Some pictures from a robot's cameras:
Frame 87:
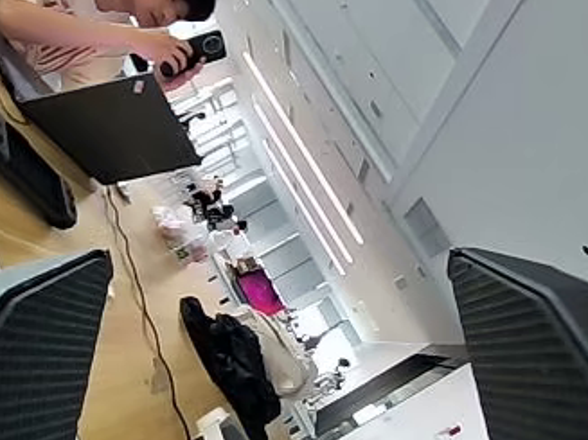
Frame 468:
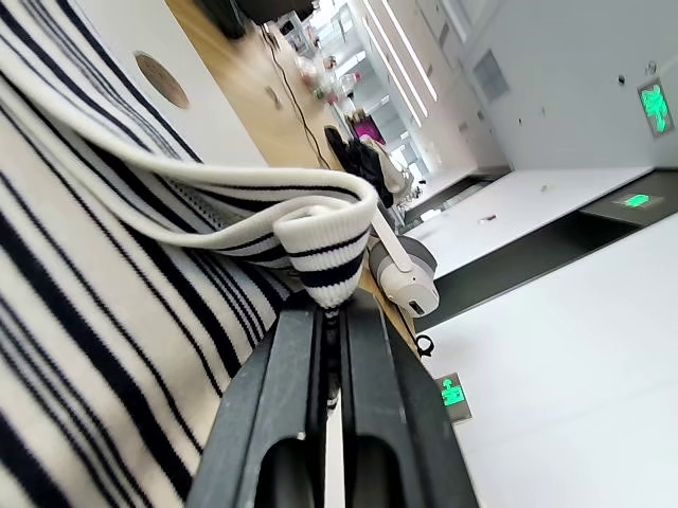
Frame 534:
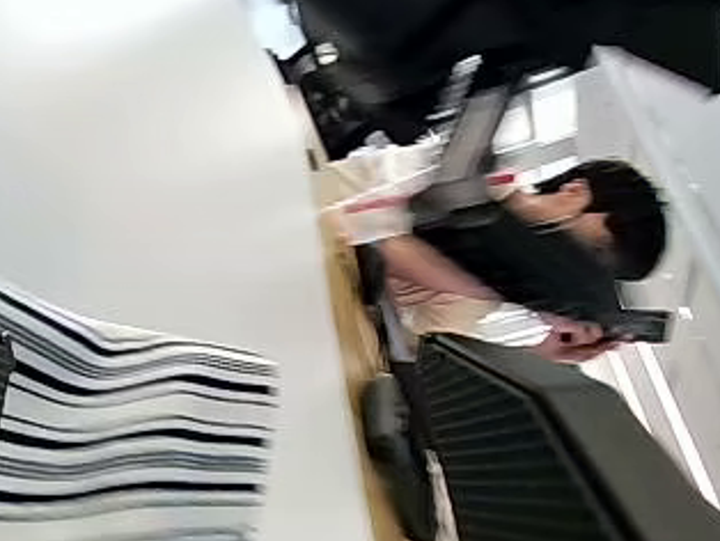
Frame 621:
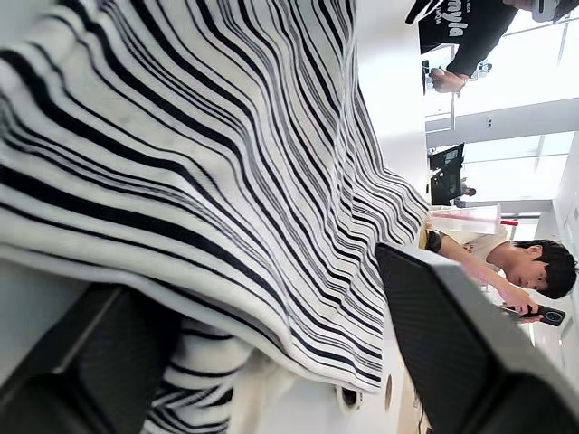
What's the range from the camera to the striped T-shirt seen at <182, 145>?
8.1 centimetres
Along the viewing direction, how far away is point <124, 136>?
7.4 centimetres
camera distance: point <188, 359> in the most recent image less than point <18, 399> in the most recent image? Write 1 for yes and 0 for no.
0
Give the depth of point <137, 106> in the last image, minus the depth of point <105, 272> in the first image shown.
-2.5 centimetres
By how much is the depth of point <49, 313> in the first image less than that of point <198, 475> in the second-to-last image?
19.7 centimetres
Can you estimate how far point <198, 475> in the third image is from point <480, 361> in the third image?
22.0 centimetres
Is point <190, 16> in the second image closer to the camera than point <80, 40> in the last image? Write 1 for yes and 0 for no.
0
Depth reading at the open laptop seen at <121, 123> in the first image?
100.8 centimetres
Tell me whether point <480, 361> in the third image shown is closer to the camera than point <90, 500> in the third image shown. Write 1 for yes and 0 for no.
1
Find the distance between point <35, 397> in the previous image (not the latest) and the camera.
20.5 centimetres
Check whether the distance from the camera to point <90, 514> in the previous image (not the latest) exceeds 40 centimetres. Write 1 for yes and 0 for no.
0
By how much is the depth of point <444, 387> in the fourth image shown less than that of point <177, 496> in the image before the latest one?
19.4 centimetres
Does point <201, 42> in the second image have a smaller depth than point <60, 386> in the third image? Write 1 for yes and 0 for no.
0
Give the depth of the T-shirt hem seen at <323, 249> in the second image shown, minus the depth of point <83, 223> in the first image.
-82.7 centimetres
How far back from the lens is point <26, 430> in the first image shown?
7.4 centimetres
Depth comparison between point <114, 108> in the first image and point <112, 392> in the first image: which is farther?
Point <114, 108> in the first image
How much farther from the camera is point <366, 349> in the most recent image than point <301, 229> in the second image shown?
12.9 centimetres
